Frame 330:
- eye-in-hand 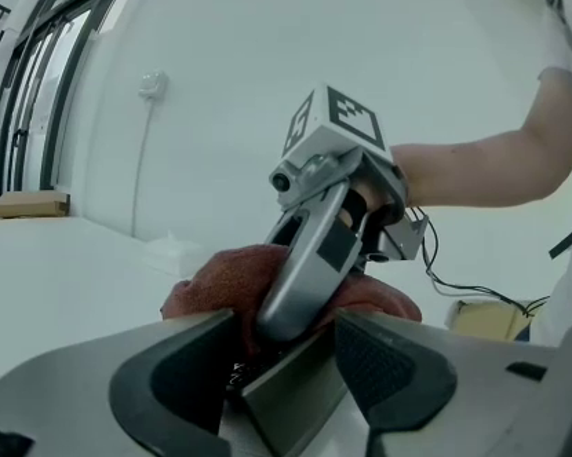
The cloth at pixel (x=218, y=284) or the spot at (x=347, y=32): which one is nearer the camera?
The cloth at pixel (x=218, y=284)

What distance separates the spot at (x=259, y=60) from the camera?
49.2 cm

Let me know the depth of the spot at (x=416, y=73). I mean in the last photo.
45.1 cm

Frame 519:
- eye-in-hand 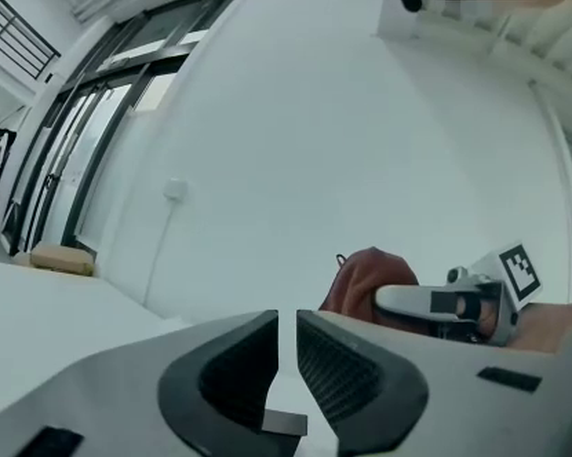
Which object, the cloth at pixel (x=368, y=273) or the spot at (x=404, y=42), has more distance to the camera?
The spot at (x=404, y=42)

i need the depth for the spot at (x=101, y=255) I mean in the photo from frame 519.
80.3 cm

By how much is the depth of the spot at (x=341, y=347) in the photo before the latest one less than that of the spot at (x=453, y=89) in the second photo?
66.1 cm

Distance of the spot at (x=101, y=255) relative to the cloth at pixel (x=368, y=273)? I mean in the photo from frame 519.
114.5 cm

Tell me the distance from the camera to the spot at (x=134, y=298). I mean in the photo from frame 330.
28.5 cm

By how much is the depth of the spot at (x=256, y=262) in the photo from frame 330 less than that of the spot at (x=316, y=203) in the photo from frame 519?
61.8 cm

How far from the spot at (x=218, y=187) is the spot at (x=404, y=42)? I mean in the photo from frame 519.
134.4 cm

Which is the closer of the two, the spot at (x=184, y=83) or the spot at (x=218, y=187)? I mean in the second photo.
The spot at (x=218, y=187)

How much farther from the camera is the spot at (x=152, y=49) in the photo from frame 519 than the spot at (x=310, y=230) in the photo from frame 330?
151.9 cm

